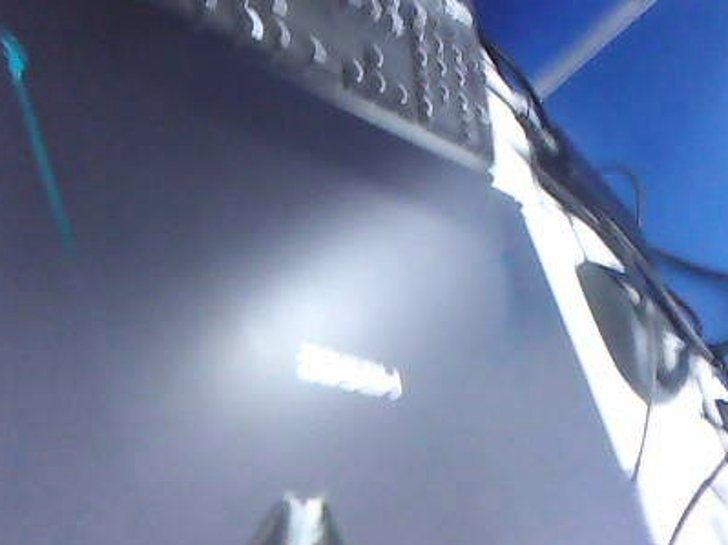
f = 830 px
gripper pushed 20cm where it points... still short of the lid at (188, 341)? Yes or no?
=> no
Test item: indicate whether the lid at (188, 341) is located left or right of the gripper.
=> Should be left.
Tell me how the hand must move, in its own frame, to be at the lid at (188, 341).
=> Go 5.7cm to the left, 10.3cm down and 15.0cm forward.
